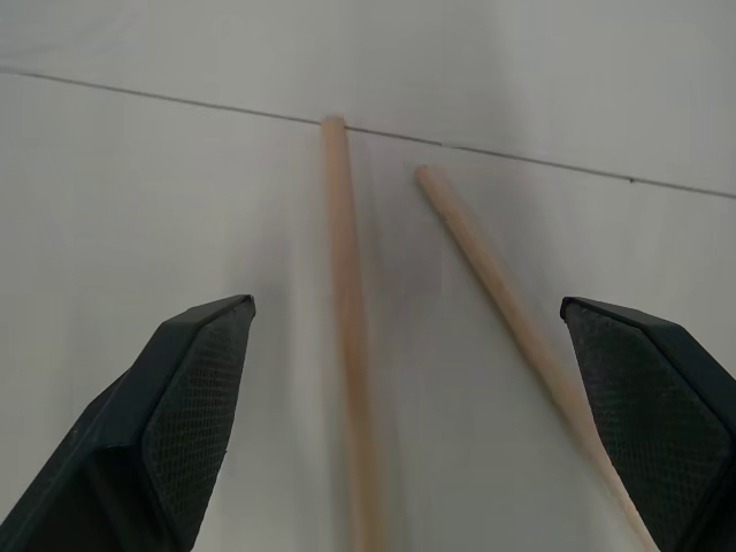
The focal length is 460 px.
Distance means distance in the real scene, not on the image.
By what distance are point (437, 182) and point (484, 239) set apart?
0.02 metres

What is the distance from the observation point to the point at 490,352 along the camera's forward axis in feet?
0.42

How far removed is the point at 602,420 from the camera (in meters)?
0.09

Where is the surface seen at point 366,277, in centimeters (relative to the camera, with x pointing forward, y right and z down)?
(13.1, -0.1, 0.0)

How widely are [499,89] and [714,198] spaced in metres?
0.08

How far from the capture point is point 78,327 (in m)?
0.12

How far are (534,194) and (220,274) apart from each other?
0.332ft

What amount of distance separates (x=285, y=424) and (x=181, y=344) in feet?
0.17

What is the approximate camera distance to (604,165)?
0.16 meters

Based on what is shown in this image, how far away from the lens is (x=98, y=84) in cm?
14.2

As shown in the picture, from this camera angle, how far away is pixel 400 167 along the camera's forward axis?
14.6 centimetres

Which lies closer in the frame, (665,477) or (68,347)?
(665,477)

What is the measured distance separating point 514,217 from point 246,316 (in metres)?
0.09

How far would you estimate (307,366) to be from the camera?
12.0 cm

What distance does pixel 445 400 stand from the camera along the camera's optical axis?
0.397 ft

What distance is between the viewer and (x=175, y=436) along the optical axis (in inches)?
2.53

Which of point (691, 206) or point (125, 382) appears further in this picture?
point (691, 206)

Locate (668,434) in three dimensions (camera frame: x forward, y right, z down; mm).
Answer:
(66, 44, 23)

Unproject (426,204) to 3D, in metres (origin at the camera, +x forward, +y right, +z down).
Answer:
(0.142, 0.018, -0.023)

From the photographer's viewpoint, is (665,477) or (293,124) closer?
(665,477)

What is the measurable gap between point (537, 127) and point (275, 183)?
0.09 metres
